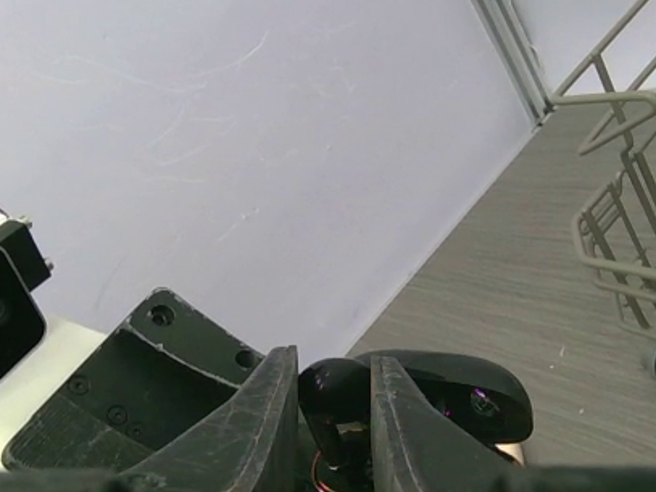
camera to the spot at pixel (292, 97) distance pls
71.8 cm

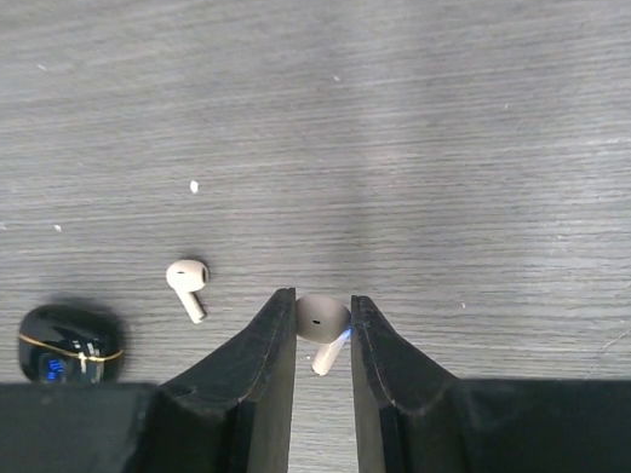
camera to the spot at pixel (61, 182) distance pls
24.1 cm

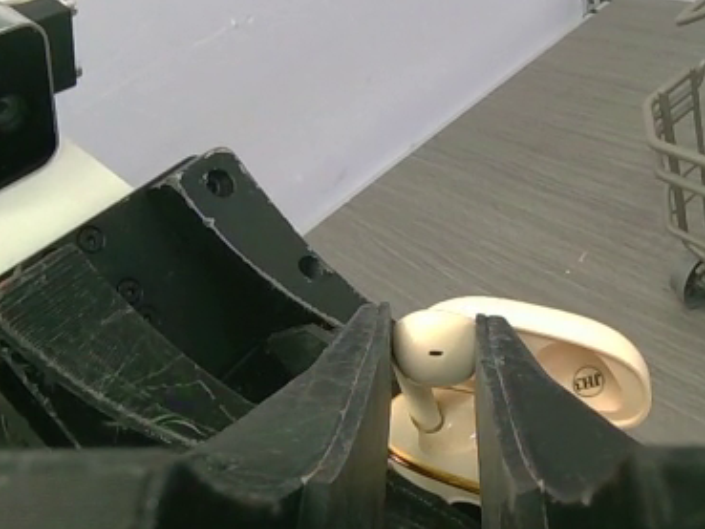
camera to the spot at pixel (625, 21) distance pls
76.1 cm

